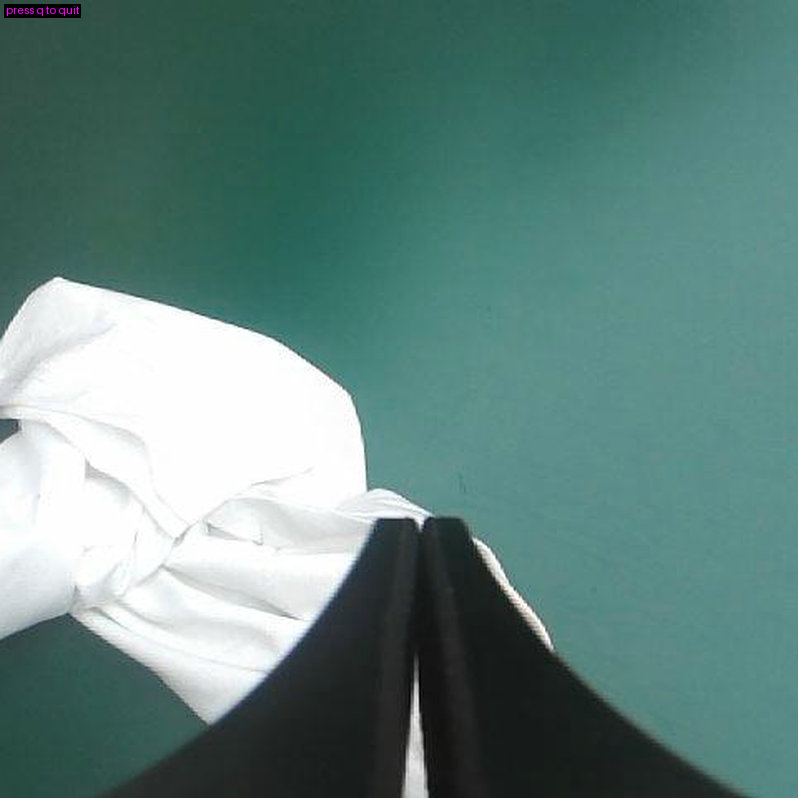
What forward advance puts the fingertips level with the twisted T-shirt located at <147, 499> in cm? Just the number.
23.6

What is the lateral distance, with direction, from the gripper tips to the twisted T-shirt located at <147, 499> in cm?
left: 12.5

